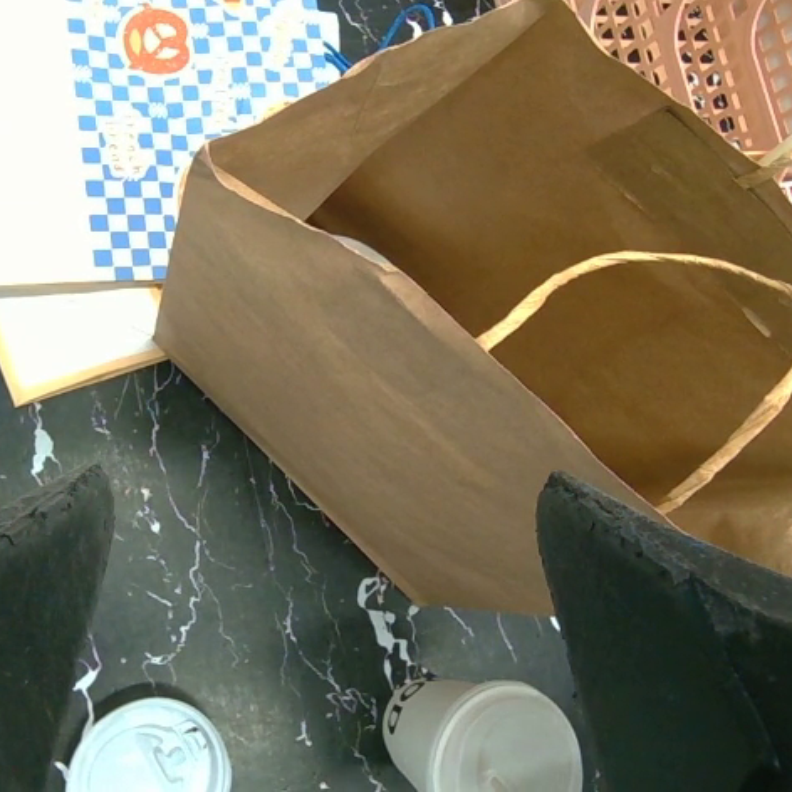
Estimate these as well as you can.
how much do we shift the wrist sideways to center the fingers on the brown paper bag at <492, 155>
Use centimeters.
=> 6.7 centimeters to the right.
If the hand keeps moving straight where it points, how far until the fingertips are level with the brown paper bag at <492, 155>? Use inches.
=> 7.2 inches.
